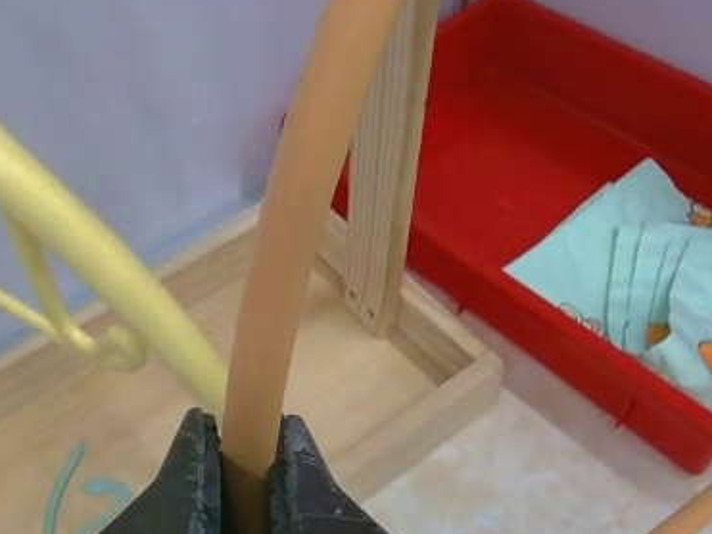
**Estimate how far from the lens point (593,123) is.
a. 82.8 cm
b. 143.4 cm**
a

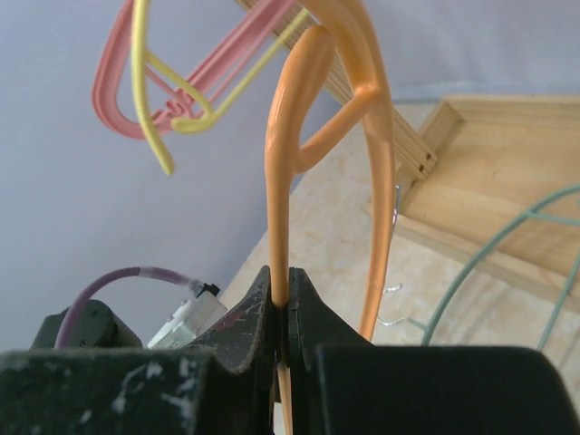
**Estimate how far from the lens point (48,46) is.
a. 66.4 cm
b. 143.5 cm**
a

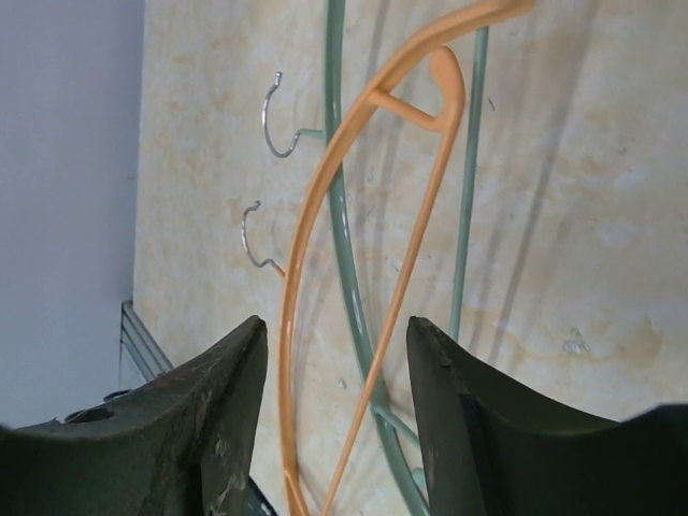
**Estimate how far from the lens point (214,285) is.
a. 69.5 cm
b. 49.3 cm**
b

